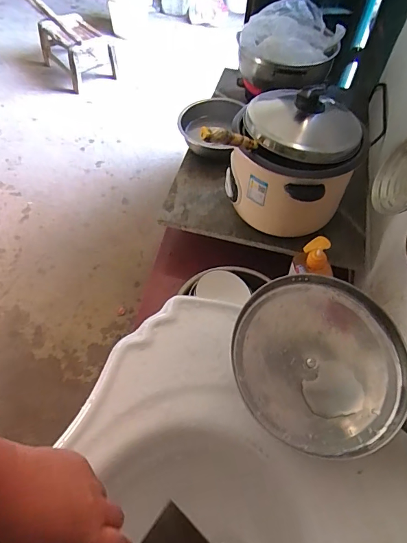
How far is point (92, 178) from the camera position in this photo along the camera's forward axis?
5.952 feet

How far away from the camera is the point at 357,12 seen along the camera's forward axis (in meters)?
1.61

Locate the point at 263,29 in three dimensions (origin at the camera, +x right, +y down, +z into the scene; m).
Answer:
(0.168, -0.675, 1.083)

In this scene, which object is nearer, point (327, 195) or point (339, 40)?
point (327, 195)

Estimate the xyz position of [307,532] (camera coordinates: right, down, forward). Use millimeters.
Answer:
(122, 308, 472)

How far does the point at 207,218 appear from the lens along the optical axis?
3.184 feet

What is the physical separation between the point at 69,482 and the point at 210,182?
81.6 centimetres

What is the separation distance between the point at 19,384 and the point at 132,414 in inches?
36.97

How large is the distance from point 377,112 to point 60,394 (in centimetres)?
125.9

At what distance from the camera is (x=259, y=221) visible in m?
0.90

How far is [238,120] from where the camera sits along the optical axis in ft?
2.75

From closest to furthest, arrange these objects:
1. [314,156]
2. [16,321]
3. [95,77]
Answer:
1. [314,156]
2. [16,321]
3. [95,77]

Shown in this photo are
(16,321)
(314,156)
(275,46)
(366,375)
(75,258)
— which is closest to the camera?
(366,375)

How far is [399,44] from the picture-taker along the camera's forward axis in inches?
43.18

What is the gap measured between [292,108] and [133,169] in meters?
1.26

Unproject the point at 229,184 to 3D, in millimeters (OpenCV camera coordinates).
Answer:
(62, -207, 930)

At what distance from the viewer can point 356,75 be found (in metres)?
1.69

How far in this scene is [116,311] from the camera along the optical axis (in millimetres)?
1433

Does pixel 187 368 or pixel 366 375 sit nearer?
pixel 366 375

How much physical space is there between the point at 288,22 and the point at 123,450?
1.13m

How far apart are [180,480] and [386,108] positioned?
1006mm

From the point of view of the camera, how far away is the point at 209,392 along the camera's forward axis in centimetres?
52.0

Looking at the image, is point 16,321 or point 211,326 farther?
point 16,321
